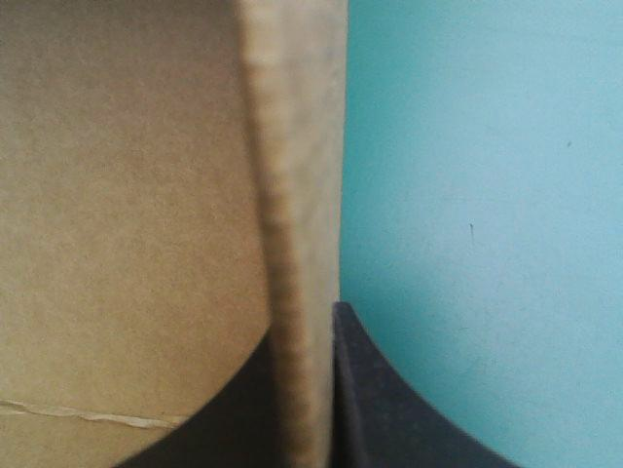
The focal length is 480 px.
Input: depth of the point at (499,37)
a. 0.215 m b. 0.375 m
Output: b
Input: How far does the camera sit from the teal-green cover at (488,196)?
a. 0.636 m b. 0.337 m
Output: b
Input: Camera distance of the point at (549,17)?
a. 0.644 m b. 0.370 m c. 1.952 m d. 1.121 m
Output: b
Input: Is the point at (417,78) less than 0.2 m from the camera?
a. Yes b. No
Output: b
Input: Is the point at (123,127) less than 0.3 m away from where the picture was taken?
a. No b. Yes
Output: b
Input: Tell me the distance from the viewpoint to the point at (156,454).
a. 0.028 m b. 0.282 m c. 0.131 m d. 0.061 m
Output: d
